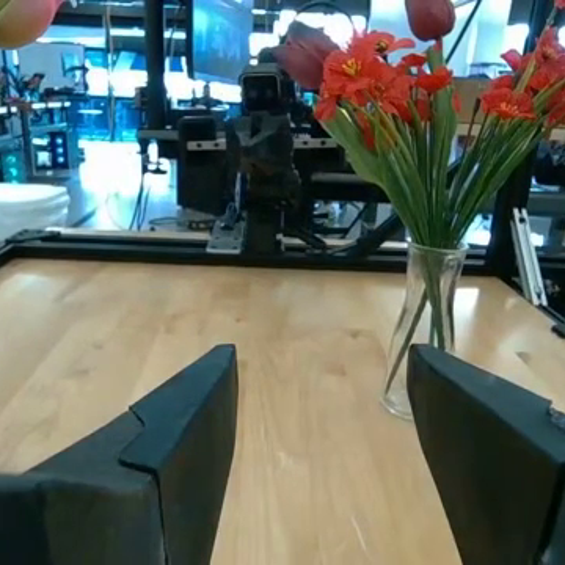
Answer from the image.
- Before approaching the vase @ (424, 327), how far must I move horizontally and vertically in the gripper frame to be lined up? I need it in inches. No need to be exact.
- Go 4 inches to the right and 5 inches down.
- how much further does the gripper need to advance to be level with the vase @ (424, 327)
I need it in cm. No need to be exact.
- 28 centimeters in the pointing direction.
